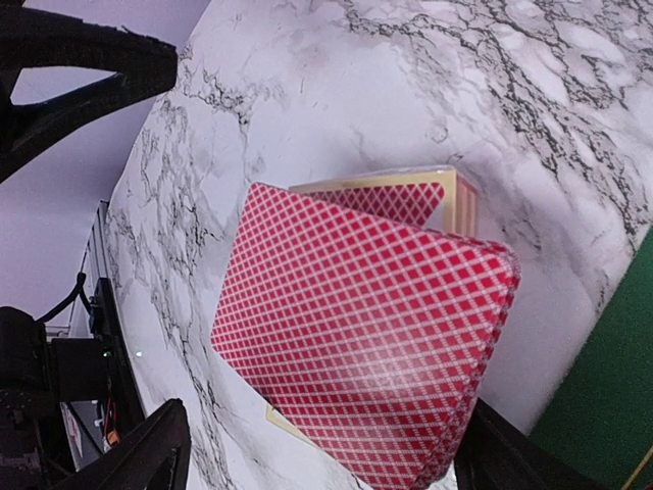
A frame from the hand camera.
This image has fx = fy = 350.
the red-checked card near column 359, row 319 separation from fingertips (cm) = 3.7
